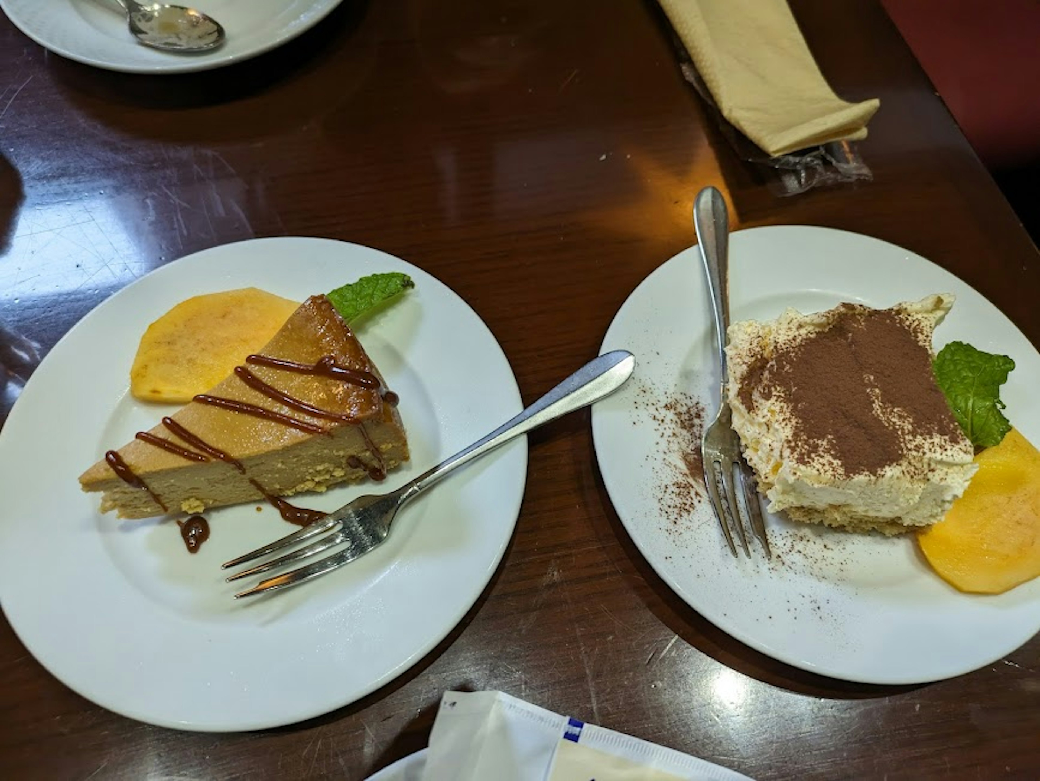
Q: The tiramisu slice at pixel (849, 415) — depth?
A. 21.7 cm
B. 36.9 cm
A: B
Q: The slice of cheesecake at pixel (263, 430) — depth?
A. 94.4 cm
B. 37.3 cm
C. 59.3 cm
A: B
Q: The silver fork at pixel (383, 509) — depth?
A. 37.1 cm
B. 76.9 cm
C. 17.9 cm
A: A
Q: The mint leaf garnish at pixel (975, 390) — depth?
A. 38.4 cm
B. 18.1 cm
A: A
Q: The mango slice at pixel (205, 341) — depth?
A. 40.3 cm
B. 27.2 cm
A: A
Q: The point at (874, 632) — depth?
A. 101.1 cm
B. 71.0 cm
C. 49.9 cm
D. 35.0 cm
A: D
